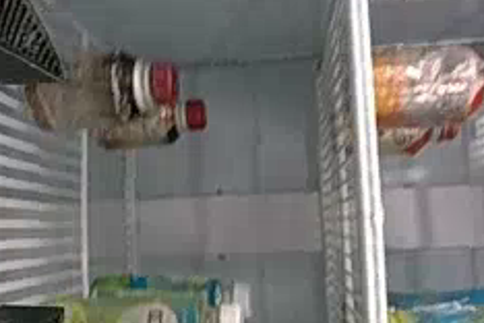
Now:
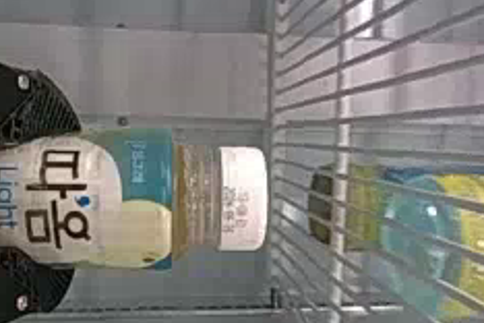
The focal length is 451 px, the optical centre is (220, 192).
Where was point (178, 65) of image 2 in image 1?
[257, 217]
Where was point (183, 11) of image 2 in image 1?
[259, 180]
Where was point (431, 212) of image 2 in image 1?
out of view
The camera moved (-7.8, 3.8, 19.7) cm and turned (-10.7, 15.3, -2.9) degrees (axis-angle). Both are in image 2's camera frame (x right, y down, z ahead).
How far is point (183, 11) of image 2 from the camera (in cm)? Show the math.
Same point in image 1: (259, 180)
Lens distortion: small
Without the rotation = (259, 180) rotated by (10.7, -15.3, 2.9) degrees = (140, 92)
Disparity in y = 92 - 11 = 81 px
Pixels from centre = 92 - 192 = -100 px
Depth = (focal length * move down - pixels from centre * move ahead) / disparity = (451 * 3.8 - (-100) * 19.7) / 81 = (1713.8 - (-1970)) / 81 = 3683.8 / 81 = 45.5 cm
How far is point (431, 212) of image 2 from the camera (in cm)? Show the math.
Same point in image 1: out of view, so can't triangulate
Depth ≈ 19.1 cm
